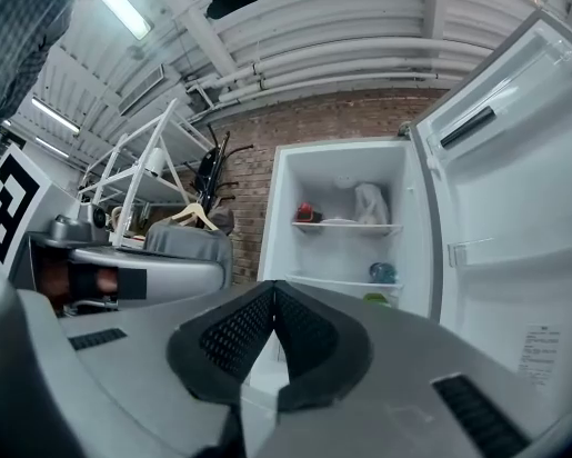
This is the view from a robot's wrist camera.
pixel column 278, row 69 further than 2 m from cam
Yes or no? no
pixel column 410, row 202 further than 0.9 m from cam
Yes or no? no
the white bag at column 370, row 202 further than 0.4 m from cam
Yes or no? yes
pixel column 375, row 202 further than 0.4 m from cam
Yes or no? yes
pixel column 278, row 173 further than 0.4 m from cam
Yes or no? yes
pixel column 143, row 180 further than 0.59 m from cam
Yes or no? yes
